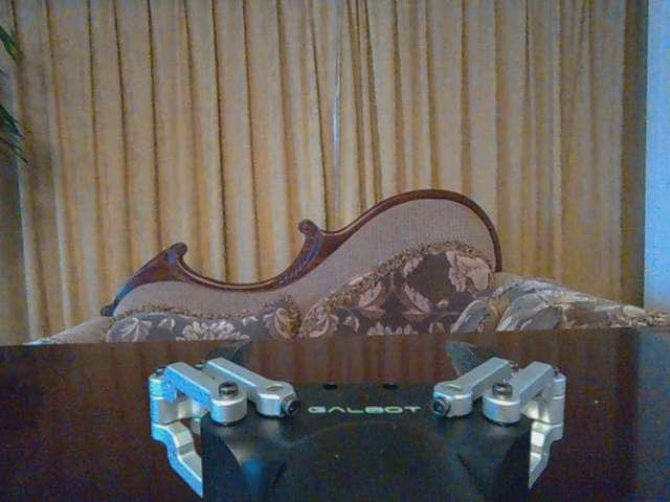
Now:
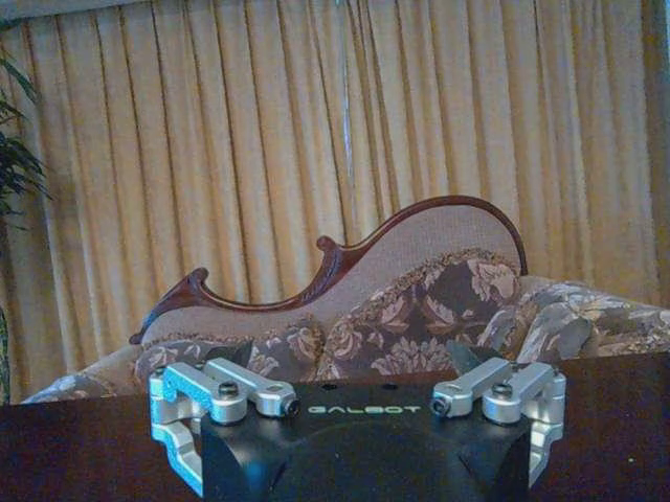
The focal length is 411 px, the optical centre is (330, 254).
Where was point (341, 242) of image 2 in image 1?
[323, 227]
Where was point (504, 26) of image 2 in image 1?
[496, 31]
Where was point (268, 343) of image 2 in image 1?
[244, 321]
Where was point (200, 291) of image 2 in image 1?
[178, 266]
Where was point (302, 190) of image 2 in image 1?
[287, 175]
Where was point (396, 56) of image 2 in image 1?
[390, 50]
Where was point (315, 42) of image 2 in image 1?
[311, 27]
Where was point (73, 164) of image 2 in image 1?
[52, 129]
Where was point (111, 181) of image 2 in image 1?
[91, 149]
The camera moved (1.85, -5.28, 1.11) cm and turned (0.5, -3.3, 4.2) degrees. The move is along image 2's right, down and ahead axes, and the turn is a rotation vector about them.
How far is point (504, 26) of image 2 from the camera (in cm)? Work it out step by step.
Match in image 1: (496, 31)
Lens distortion: small
Without the rotation = (496, 31) rotated by (-0.5, 3.3, -4.2) degrees = (506, 18)
Parallax in y = 18 - 26 = -8 px, too small to triangulate
Estimated depth ≈ 215.4 cm
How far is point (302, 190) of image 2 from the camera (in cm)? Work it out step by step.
Match in image 1: (287, 175)
Lens distortion: small
Without the rotation = (287, 175) rotated by (-0.5, 3.3, -4.2) degrees = (305, 182)
Parallax in y = 182 - 190 = -8 px, too small to triangulate
Estimated depth ≈ 224.6 cm
